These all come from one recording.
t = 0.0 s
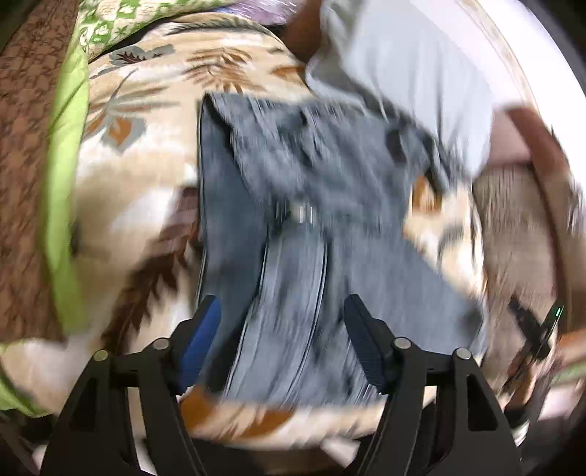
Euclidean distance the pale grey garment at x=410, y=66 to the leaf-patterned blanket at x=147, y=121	50.4 cm.
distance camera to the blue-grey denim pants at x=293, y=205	22.0 cm.
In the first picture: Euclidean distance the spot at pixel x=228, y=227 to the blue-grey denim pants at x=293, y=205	6.7 cm.
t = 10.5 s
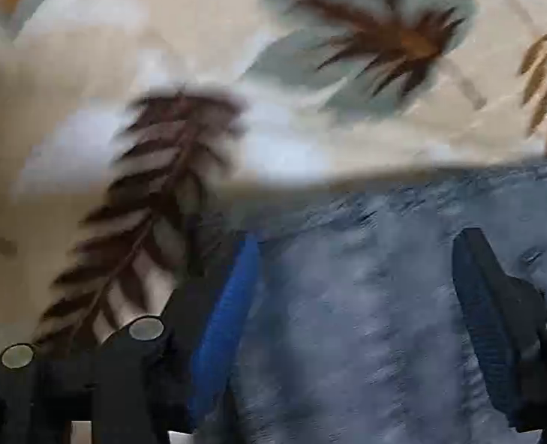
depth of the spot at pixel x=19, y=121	20.4 cm.
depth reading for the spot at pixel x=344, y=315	20.0 cm.
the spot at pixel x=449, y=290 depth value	20.0 cm.
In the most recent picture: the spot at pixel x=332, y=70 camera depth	24.6 cm.
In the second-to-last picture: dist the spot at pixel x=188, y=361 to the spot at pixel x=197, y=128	24.4 cm.
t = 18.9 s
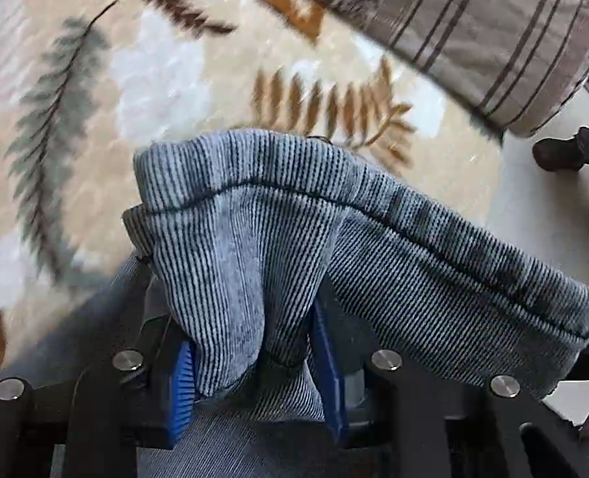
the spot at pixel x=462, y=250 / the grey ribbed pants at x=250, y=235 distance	5.7 cm.
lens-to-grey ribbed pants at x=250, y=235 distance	9.9 cm.
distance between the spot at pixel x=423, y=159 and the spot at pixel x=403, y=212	23.9 cm.
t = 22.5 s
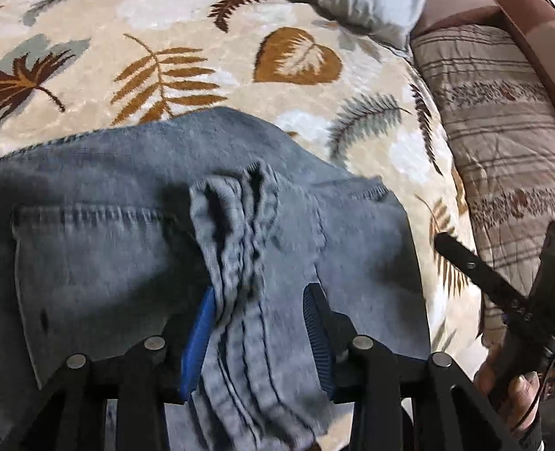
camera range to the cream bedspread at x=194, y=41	22.2 cm.
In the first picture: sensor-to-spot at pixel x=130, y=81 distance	19.2 cm.
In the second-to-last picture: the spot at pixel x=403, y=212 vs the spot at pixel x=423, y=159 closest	The spot at pixel x=403, y=212.
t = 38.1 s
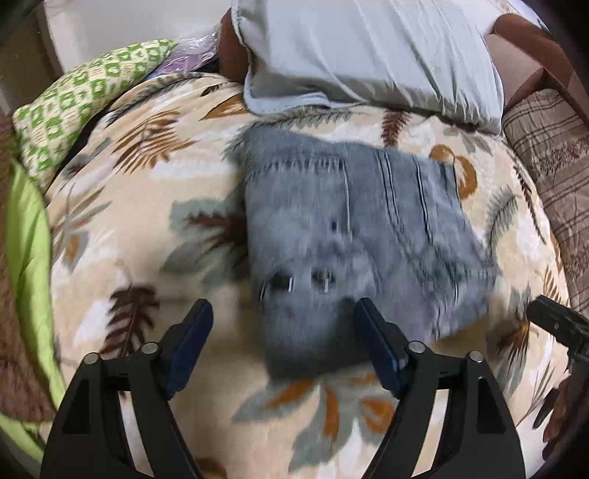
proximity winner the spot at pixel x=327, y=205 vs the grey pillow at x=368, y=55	The spot at pixel x=327, y=205.
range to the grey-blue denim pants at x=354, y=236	15.2 cm.
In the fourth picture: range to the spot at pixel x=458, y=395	5.4 cm.
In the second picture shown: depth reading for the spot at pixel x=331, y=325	20.0 cm.
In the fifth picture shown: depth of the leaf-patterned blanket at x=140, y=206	22.7 cm.
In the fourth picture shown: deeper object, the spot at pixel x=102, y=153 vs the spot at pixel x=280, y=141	The spot at pixel x=280, y=141.
